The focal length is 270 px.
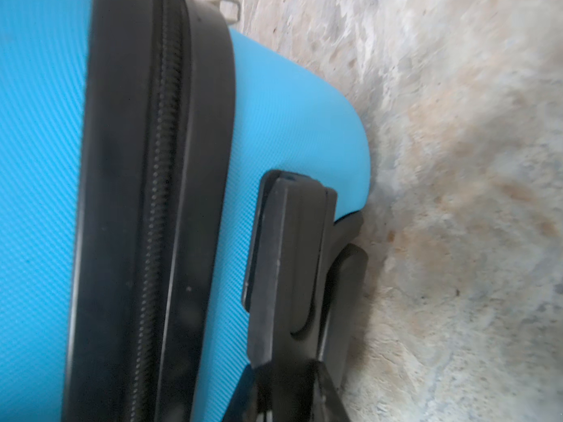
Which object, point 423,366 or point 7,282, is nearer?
point 7,282

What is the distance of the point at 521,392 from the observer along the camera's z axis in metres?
0.091

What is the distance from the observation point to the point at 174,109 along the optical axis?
2.66 inches

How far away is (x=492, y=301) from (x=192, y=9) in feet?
0.427

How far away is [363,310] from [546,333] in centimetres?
7.3

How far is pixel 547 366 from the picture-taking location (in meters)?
0.086

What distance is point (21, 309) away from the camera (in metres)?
0.060

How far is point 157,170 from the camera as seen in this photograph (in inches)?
2.60

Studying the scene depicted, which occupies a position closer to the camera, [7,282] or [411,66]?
[7,282]

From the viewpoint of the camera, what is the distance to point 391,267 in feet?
0.436

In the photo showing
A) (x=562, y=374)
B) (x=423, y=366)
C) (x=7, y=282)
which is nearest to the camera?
(x=7, y=282)

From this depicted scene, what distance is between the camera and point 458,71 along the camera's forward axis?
0.370ft

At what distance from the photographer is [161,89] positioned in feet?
0.218

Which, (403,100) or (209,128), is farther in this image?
(403,100)

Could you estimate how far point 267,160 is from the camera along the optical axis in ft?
0.269

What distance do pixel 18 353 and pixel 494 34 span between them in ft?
0.562

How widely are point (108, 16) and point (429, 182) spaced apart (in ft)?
0.398

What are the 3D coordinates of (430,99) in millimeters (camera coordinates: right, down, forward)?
(65, -45, 121)

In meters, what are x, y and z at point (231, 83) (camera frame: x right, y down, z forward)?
(-0.013, -0.031, 0.073)

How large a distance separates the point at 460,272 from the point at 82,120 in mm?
132

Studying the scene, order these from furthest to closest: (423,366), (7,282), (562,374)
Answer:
(423,366) → (562,374) → (7,282)

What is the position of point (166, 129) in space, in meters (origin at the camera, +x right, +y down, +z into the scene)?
(-0.028, -0.018, 0.067)
